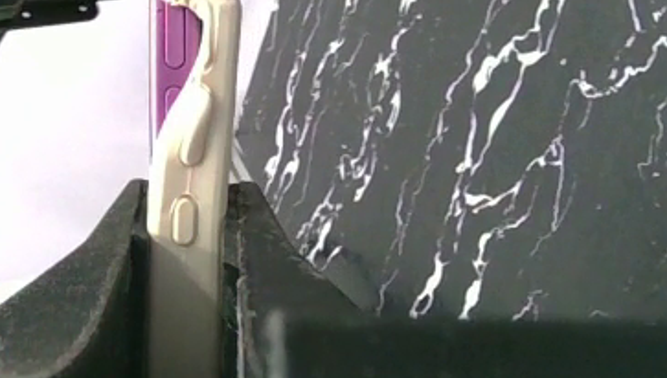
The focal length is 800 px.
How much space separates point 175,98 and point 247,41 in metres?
0.65

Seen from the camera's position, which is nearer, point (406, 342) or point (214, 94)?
point (406, 342)

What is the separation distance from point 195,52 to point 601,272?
250 mm

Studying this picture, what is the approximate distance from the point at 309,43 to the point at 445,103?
0.22 meters

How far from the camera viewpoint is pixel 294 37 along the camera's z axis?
663 millimetres

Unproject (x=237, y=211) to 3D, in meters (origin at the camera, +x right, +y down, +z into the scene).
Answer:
(-0.015, 0.003, 0.123)

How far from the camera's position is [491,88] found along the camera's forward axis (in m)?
0.41

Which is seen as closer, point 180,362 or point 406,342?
point 406,342

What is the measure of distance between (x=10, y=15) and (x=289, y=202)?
0.41 metres

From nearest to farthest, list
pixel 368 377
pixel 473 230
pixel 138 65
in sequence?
pixel 368 377, pixel 473 230, pixel 138 65

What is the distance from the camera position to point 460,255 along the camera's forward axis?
1.348 feet

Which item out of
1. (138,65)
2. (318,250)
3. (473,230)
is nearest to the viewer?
(473,230)

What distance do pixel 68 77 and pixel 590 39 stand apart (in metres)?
0.51

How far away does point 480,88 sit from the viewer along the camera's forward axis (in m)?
0.42

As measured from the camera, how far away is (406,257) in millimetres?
455

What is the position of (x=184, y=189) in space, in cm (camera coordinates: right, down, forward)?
(-2.2, 0.0, 11.5)

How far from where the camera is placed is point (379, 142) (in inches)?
19.83

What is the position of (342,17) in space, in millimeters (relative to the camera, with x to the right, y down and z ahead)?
(6, -126, 582)

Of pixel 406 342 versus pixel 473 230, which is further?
pixel 473 230

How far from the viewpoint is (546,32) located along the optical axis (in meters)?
0.38

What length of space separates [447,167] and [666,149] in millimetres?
140

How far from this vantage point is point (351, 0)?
1.881 ft

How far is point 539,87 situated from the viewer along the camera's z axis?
37.5 cm
